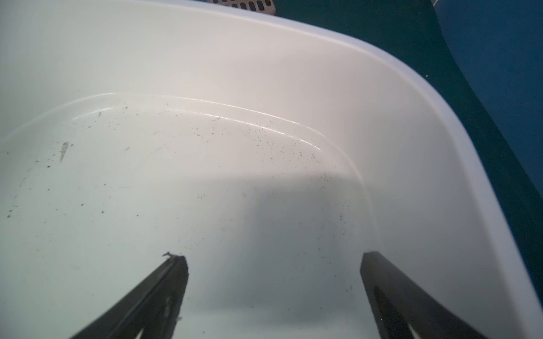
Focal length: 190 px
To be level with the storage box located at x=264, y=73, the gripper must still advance 9 cm.
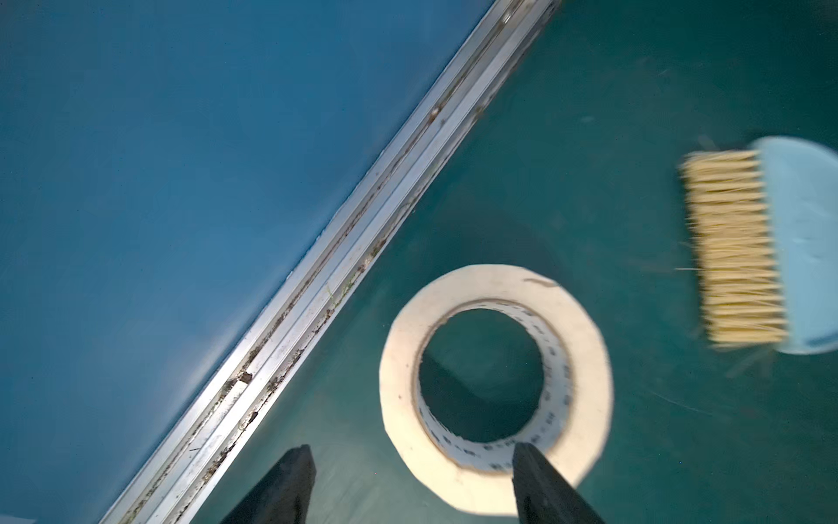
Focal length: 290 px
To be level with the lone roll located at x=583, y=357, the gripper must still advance 5 cm.
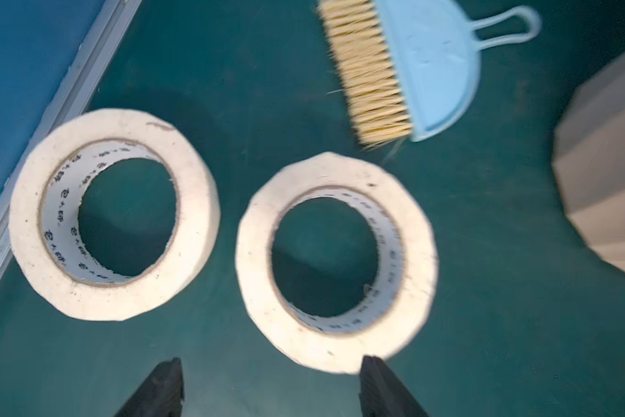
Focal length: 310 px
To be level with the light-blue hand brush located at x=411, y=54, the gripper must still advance 18 cm.
